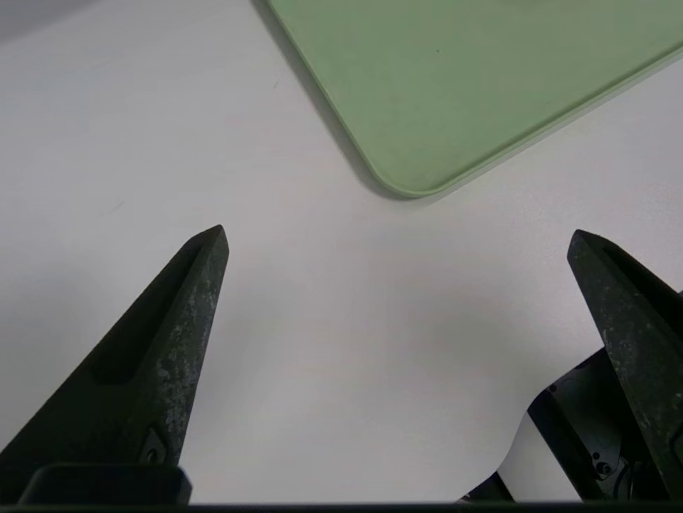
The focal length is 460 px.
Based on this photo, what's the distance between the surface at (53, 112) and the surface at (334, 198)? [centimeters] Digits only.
18.3
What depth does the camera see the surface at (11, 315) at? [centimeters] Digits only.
27.2
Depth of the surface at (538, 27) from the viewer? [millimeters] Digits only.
322
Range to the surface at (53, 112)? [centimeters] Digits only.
29.2
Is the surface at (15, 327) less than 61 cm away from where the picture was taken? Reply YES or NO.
YES.
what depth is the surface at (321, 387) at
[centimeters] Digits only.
27.7
